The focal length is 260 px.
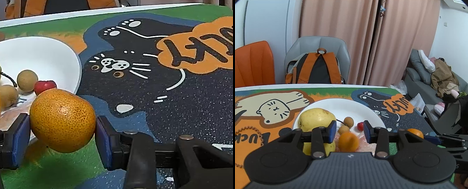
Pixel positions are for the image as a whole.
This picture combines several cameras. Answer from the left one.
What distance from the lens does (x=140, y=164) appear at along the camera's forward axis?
3.17 inches

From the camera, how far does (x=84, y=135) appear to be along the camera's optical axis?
0.443 ft

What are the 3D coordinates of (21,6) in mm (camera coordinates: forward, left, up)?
(687, 275, 257)

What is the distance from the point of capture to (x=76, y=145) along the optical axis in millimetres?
135

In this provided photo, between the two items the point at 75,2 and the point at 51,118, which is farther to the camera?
the point at 75,2

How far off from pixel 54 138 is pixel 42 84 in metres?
0.16

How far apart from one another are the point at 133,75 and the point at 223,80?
11.0 centimetres

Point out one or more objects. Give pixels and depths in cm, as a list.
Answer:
- cartoon cat mat (196, 79): 29.4 cm

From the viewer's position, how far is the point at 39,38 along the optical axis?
1.082ft

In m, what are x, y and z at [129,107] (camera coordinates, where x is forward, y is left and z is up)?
(0.278, -0.015, -0.014)

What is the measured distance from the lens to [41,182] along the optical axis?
22.1 cm

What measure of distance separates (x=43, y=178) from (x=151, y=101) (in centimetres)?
13.7

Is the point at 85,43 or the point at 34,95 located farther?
the point at 85,43

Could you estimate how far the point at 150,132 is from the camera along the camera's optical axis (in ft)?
0.82

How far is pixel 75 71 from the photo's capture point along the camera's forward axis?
271 mm

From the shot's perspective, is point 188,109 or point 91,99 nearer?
point 188,109

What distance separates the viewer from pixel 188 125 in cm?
24.9

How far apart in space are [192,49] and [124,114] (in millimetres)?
138
